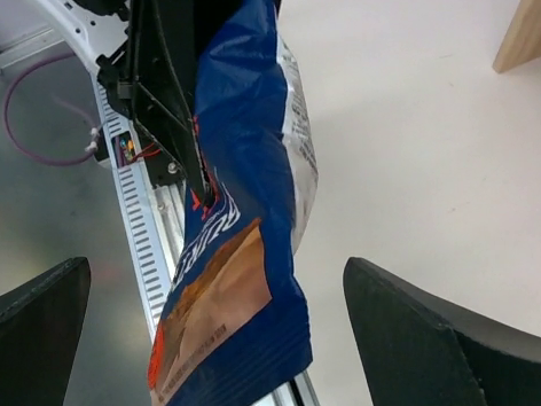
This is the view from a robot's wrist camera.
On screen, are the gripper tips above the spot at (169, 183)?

No

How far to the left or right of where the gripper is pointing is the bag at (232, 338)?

Right: 0.5cm

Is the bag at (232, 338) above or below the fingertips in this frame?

Below

